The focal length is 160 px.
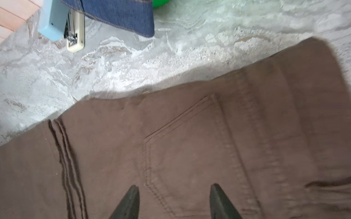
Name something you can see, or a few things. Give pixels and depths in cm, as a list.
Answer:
- trousers (202,136): 18.8 cm

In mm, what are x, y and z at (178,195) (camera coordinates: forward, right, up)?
(195, 3, -98)

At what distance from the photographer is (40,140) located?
0.311m

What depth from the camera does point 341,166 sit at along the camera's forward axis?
14.3 cm

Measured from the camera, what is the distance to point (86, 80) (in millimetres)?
303

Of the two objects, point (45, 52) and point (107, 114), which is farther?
point (45, 52)

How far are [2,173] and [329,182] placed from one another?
22.40 inches

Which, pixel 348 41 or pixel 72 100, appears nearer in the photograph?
pixel 348 41

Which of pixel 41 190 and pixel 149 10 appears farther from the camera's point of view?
pixel 41 190

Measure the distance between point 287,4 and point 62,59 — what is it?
16.27 inches

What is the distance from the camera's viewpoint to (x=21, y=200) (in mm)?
325

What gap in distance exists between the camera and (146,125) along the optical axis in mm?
218

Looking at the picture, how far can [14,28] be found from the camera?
17.73 inches

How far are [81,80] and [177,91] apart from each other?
8.62 inches

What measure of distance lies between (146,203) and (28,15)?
56.9 cm

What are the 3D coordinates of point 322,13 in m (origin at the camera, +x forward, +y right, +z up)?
(0.169, 0.158, 0.097)

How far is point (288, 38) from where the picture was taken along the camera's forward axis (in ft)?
0.588

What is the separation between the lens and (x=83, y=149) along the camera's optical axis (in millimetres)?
272
